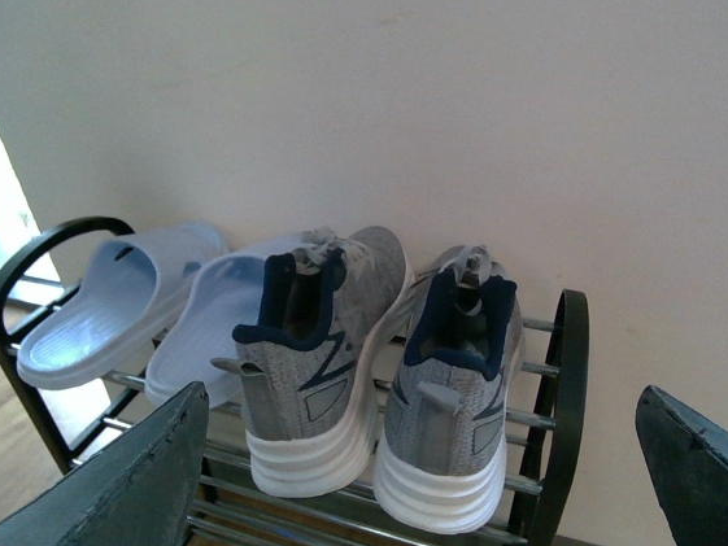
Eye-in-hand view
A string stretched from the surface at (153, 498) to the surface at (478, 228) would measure 17 in.
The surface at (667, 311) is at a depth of 18 in.
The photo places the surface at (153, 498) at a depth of 3 in.
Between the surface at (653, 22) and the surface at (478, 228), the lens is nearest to the surface at (653, 22).
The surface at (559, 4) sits 15 in from the camera.
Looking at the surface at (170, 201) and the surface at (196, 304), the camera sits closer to the surface at (196, 304).
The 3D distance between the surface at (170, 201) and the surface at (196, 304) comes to 8 in.
